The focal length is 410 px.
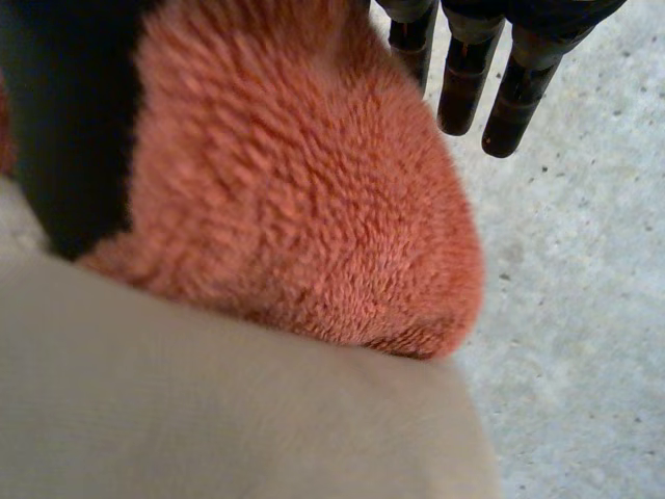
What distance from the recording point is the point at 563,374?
49.7 centimetres

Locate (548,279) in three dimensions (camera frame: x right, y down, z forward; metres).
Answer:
(0.271, 0.041, 0.504)

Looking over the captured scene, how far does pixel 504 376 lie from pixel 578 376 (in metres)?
0.086

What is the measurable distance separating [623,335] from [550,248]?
13.3 centimetres

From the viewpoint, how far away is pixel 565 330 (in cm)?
49.9

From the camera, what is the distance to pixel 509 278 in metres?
0.511

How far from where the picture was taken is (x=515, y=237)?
0.512 metres

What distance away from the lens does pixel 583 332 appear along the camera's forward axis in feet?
1.626

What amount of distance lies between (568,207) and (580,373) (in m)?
0.204

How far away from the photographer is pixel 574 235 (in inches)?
19.72

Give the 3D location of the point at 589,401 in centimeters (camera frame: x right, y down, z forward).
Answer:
(31.6, 18.9, 49.2)

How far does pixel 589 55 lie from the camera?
504 millimetres

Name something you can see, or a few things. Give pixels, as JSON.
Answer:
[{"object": "orange fleecy cloth", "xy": [302, 187]}, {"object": "beige cloth", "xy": [209, 417]}]

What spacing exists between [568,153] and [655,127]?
0.101 meters

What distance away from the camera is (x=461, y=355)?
20.33 inches
